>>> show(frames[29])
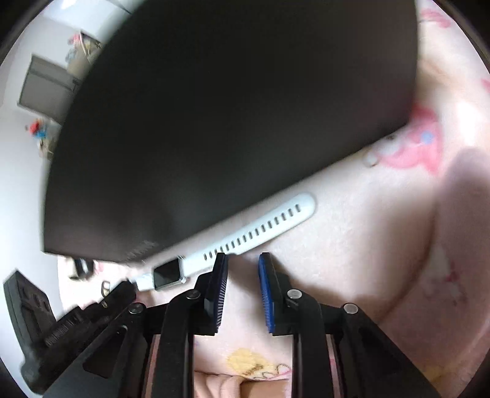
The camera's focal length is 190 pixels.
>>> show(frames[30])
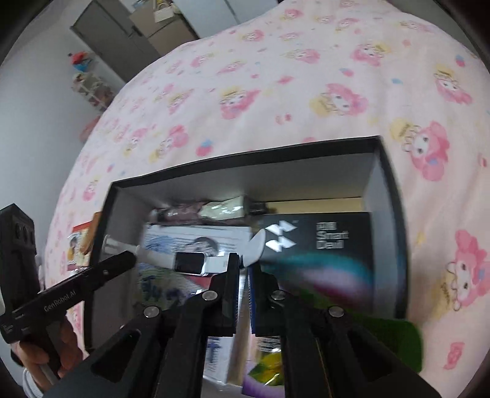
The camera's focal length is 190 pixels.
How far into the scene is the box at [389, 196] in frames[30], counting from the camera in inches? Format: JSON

{"estimate_in": 4}

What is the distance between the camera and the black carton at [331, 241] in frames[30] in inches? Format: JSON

{"estimate_in": 6}

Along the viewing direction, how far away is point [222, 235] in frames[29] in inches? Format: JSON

{"estimate_in": 6}

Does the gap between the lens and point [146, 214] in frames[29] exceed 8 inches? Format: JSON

{"estimate": false}

